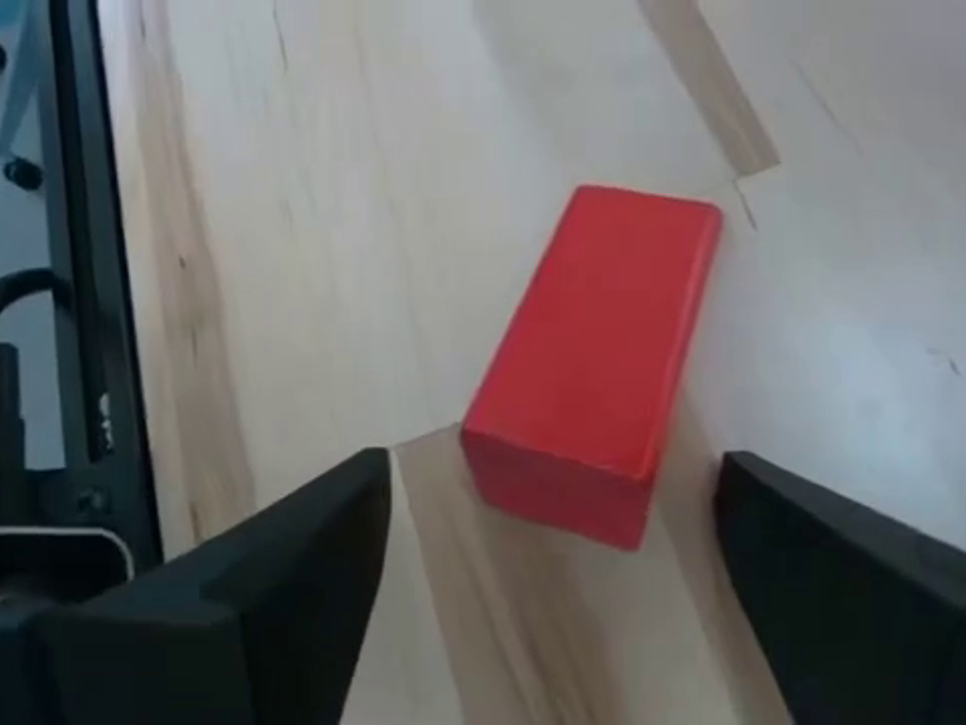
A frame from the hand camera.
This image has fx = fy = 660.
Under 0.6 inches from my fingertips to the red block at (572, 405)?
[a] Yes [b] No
[b] No
